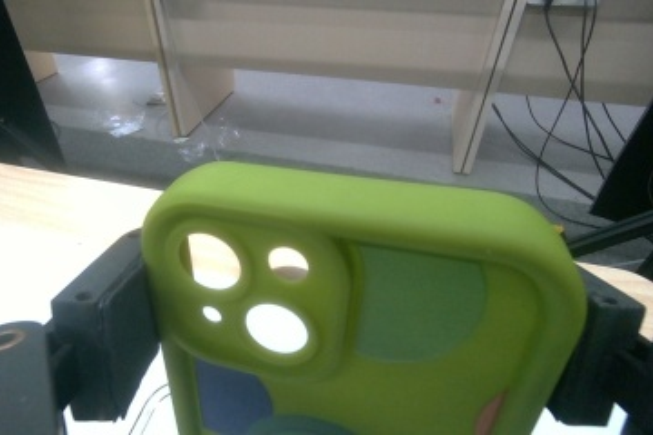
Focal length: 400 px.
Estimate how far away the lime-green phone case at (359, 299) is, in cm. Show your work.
True size ≈ 6.9 cm
Opposite edges: (153, 299), (583, 299)
Size in pixels = 583 − 153 = 430 px
Distance from the camera = focal length × true size / size in pixels = 400 × 6.9 / 430 = 6.4 cm
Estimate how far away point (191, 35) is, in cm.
148.0
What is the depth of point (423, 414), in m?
0.068
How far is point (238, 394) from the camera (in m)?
0.077
